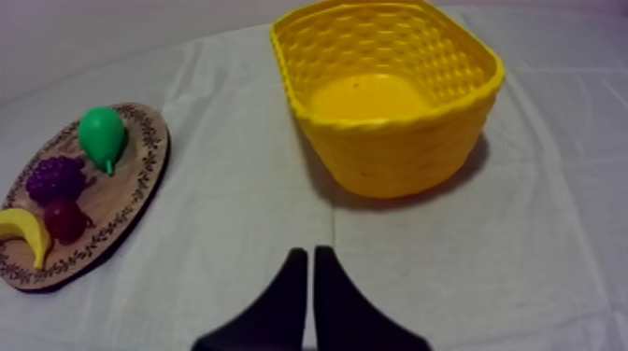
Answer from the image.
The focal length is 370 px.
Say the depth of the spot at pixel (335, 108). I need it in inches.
15.9
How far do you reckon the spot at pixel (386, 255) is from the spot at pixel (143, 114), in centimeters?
36.7
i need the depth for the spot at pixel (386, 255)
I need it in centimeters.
27.8
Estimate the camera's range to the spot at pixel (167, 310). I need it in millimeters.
267
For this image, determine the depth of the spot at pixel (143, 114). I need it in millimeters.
444
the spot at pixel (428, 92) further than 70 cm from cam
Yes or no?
No
